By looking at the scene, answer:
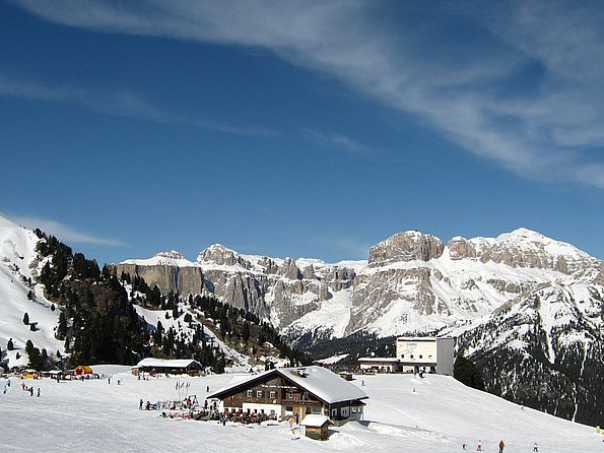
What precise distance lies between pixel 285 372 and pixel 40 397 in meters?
21.3

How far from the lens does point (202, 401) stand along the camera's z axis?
2595 inches

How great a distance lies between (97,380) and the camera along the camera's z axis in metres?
80.1

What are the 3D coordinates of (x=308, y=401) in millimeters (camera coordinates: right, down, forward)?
(556, 15215, 58172)

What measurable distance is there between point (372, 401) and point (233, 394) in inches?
763

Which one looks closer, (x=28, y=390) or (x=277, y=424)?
(x=277, y=424)

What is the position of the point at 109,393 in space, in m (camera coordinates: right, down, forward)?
(-18.98, 16.55, 67.66)

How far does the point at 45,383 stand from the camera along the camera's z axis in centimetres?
7325

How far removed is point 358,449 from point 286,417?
12548 millimetres

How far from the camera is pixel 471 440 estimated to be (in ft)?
193

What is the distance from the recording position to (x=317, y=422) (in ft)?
159

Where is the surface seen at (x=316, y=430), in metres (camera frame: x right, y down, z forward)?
(1.04, 14.64, 48.06)

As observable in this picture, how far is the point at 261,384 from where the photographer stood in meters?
60.6

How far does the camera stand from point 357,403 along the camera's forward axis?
63604 millimetres

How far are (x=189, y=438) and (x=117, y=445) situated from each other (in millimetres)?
5963

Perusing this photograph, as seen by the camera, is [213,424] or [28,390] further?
[28,390]

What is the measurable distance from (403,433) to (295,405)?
9.63m

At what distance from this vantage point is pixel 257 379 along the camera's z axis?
60269 mm

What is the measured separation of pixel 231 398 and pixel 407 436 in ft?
53.3

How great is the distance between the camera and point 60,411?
50617 millimetres
